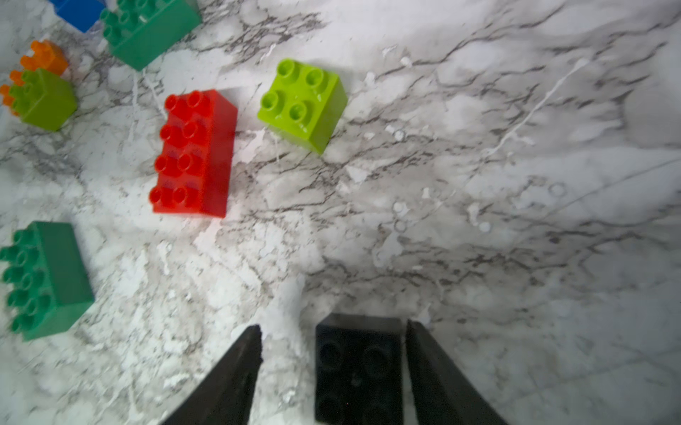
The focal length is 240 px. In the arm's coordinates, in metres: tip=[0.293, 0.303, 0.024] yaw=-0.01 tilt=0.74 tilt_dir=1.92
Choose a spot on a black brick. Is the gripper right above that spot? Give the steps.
Black brick: at (360, 364)
Going straight down, the gripper lands at: (333, 341)
Error right in the image ≈ 0.012 m
Error up in the image ≈ -0.004 m
Image right, in the arm's axes = (cos(yaw), sin(yaw)) = (cos(-0.01), sin(-0.01)) = (1.000, -0.010)
Image up, in the arm's axes = (-sin(yaw), cos(yaw)) = (0.010, 1.000)
Move = error right × image right + error up × image up = 0.012 × (1.000, -0.010) + (-0.004) × (0.010, 1.000) = (0.012, -0.004) m
New position = tip + move = (0.293, 0.303) + (0.012, -0.004) = (0.305, 0.299) m
Distance to move = √(0.012² + (-0.004)²) = 0.013 m
Lined up (within 0.02 m)? 0.013 < 0.02, so yes
